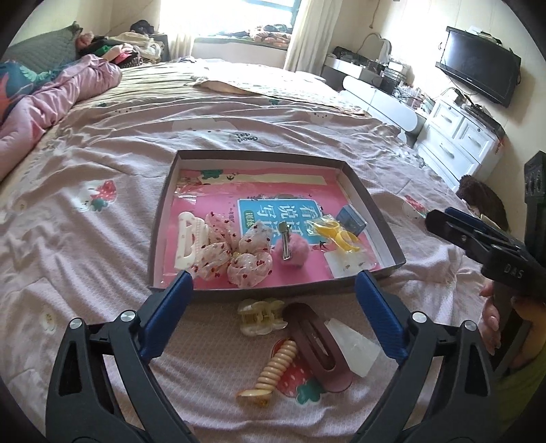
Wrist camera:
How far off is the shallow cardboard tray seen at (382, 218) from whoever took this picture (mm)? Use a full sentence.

Looking through the camera, the shallow cardboard tray seen at (382, 218) is about 289 mm away.

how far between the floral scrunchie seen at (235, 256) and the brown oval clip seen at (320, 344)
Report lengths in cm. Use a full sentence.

Taking depth into account, the floral scrunchie seen at (235, 256) and the brown oval clip seen at (320, 344) are 12.3 cm apart.

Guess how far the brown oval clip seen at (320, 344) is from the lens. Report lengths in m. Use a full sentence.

In this image, the depth of the brown oval clip seen at (320, 344) is roughly 0.168 m.

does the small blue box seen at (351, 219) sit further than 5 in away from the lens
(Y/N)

Y

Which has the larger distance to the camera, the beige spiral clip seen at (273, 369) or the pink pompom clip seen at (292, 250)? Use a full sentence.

Of the beige spiral clip seen at (273, 369) and the pink pompom clip seen at (292, 250), the more remote from the camera is the pink pompom clip.

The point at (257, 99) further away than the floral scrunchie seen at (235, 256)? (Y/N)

Y

